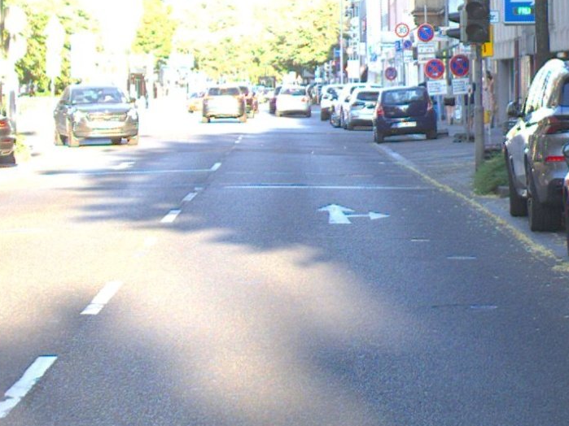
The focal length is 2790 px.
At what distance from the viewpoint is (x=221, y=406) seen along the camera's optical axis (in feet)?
44.0

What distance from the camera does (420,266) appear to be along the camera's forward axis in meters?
23.7

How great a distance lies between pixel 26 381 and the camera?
48.0 ft

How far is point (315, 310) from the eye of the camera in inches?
762

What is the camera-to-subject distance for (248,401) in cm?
1366

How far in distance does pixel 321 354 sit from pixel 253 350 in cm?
41

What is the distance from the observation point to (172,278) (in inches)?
864

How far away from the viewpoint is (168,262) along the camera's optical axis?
24.0 meters

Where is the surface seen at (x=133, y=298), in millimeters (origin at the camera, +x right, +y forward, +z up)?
(-1083, 20060, -613)

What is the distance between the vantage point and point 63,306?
1941cm

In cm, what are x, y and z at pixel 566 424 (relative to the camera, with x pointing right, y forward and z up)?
(130, 1290, -97)

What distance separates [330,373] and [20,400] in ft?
6.90

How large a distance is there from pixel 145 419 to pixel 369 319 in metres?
5.66

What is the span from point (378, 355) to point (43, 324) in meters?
2.70

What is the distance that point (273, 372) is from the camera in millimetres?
14946

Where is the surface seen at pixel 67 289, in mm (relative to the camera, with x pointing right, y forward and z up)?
(-1621, 20856, -571)
